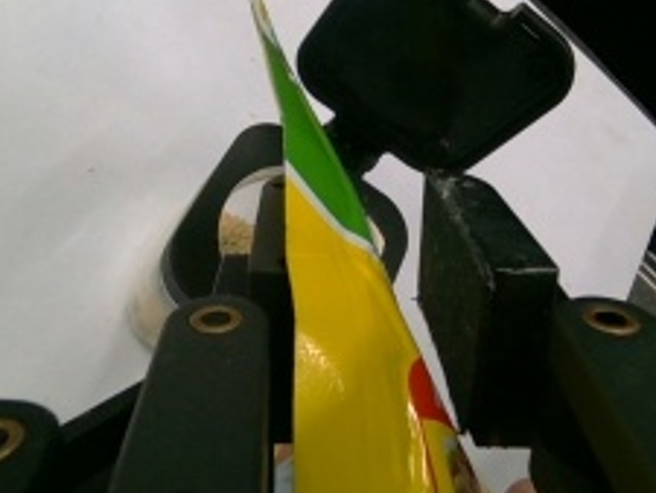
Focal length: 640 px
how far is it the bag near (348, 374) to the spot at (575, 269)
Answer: 33.5 centimeters
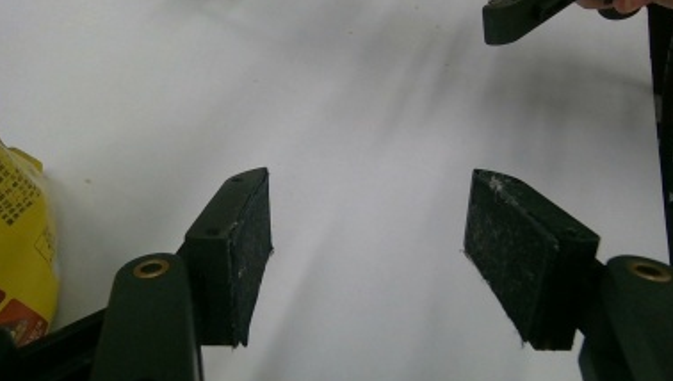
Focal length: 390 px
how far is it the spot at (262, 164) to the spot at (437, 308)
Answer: 11.5 centimeters
